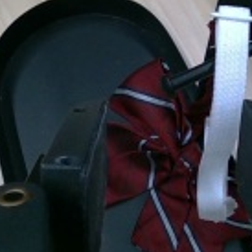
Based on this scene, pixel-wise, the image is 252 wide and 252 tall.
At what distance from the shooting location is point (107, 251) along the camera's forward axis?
28.7cm

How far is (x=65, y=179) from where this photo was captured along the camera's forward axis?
72mm

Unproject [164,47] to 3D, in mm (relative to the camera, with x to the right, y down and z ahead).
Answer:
(33, -67, 336)

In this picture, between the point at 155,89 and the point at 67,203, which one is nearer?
the point at 67,203

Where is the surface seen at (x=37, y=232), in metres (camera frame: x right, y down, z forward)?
(-0.013, 0.016, 0.062)

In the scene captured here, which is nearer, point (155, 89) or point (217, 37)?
point (217, 37)

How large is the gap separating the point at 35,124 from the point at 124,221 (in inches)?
4.17

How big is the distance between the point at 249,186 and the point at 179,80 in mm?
50

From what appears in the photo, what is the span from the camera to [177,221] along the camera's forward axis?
11.26 inches

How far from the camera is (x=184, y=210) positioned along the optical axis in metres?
0.29

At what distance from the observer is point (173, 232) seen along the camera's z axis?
0.928ft

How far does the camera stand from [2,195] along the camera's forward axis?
0.07 metres

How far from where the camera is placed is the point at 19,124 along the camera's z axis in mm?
327

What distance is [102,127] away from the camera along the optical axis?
9.2cm

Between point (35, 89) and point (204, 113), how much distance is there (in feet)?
0.57

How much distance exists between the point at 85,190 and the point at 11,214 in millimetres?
14
